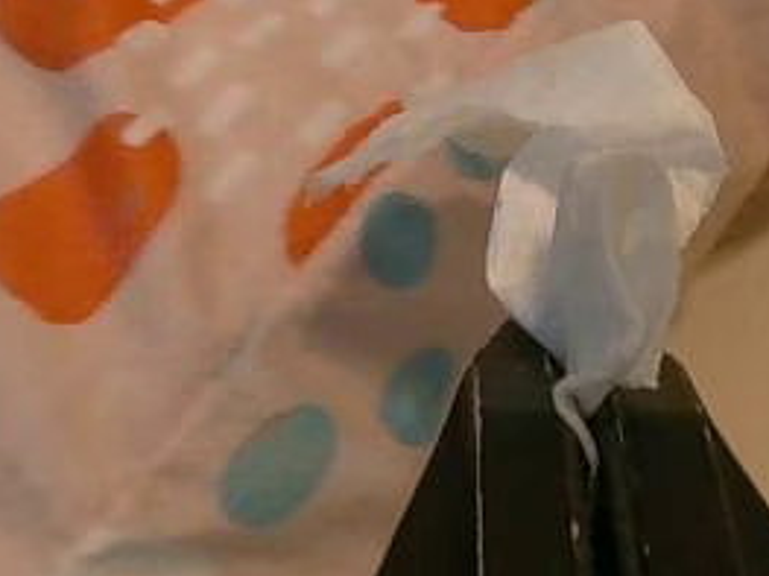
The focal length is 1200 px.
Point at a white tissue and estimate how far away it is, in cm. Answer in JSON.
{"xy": [615, 156], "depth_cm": 9.8}
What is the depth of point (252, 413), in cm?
14.6
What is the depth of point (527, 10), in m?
0.178
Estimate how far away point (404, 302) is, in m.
0.161
